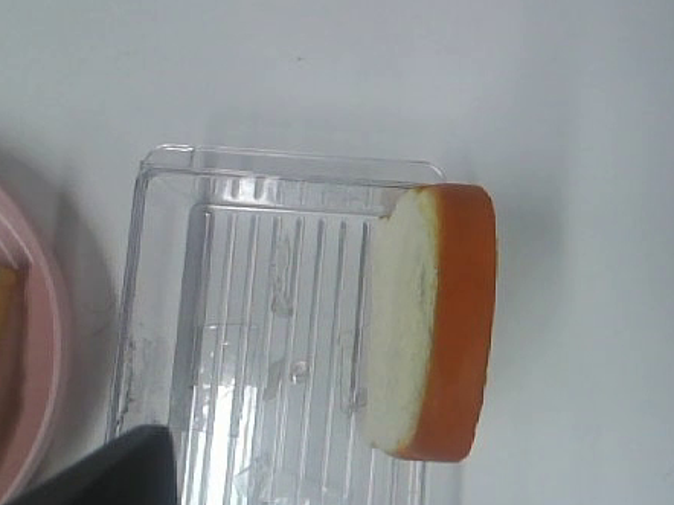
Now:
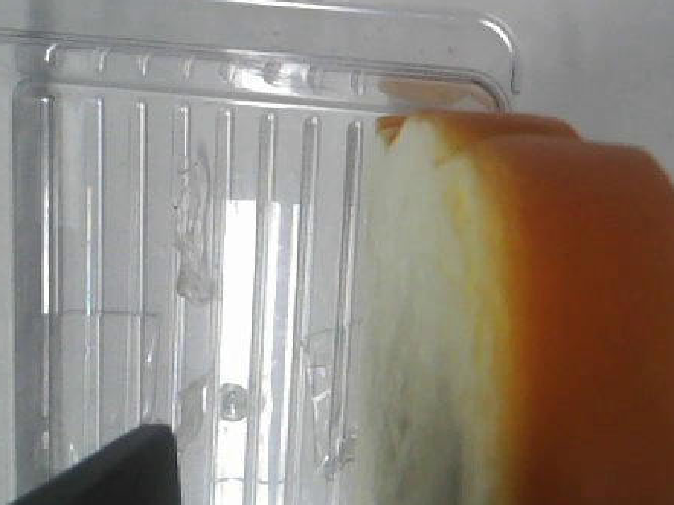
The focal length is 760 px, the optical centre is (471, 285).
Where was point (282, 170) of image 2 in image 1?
[328, 246]
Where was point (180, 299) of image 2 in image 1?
[271, 314]
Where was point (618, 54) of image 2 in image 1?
[497, 188]
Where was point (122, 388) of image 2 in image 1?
[235, 367]
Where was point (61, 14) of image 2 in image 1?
[219, 172]
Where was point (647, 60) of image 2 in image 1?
[512, 191]
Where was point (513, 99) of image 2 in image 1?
hidden
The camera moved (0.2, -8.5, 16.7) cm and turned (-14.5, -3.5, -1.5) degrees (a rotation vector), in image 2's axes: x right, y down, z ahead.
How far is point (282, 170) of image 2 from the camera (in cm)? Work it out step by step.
In image 1: (328, 246)
Lens distortion: small
With the camera's turn undone = (328, 246) rotated by (14.5, 3.5, 1.5) degrees = (374, 44)
Shift in y = 44 - 170 = -126 px
Pixels from centre = 44 - 285 = -241 px
Depth = (focal length · move down - pixels from centre · move ahead) / shift = (760 · (-8.5) - (-241) · 16.7) / (-126) = (-6460 - (-4024.7)) / (-126) = -2435.3 / (-126) = 19.3 cm
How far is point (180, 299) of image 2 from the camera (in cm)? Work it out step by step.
In image 1: (271, 314)
Lens distortion: small
With the camera's turn undone = (271, 314) rotated by (14.5, 3.5, 1.5) degrees = (318, 115)
Shift in y = 115 - 299 = -184 px
Pixels from centre = 115 - 285 = -170 px
Depth = (focal length · move down - pixels from centre · move ahead) / shift = (760 · (-8.5) - (-170) · 16.7) / (-184) = (-6460 - (-2839)) / (-184) = -3621 / (-184) = 19.7 cm
